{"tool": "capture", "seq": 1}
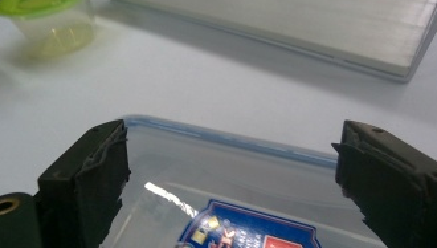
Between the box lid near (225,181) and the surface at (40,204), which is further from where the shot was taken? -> the box lid near (225,181)
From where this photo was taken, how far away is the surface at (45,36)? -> 13.7 inches
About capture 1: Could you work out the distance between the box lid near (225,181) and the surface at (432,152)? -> 5.7 inches
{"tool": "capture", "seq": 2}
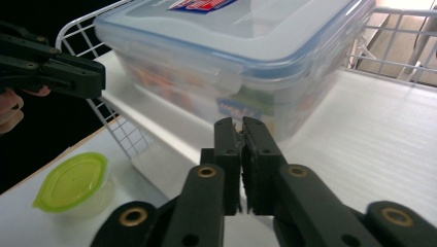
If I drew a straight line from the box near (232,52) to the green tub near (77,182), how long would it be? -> 13.9 inches
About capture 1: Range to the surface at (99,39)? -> 13.5 inches
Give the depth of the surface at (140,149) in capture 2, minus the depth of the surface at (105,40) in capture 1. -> 4.1 inches
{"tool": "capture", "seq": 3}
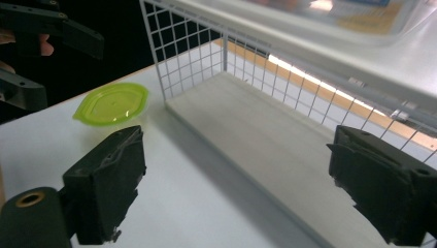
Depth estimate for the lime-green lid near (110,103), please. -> 13.9 inches
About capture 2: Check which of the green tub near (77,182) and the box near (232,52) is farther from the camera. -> the green tub
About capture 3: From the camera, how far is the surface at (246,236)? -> 10.1 inches
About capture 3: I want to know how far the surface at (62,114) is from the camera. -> 16.4 inches
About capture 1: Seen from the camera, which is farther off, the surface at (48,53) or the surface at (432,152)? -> the surface at (48,53)
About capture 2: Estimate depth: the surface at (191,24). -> 5.6 inches
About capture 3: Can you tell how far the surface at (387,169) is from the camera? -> 2.6 inches
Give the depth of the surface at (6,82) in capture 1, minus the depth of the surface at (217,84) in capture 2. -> 7.3 inches
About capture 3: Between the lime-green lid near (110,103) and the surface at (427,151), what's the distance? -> 19.2 inches
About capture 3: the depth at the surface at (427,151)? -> 13.0 inches
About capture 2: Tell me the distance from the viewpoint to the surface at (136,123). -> 7.6 inches
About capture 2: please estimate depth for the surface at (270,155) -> 3.0 inches
